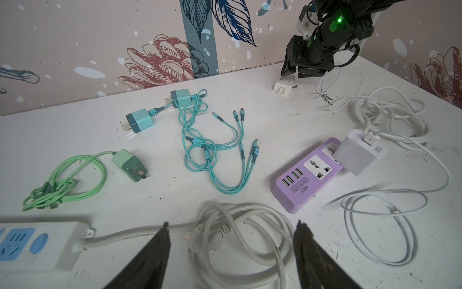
If you scanned the image starting at its left edge, which would you reach last, the white adapter or the white power strip @ <37, 245>?
The white adapter.
After the wrist spins the camera half a turn around its viewing axis, where would the white adapter be relative to the white power strip @ <37, 245>: right or left?
Left.
Swinging the camera left or right: which one points it more away from the purple power strip @ <310, 175>?
Left.
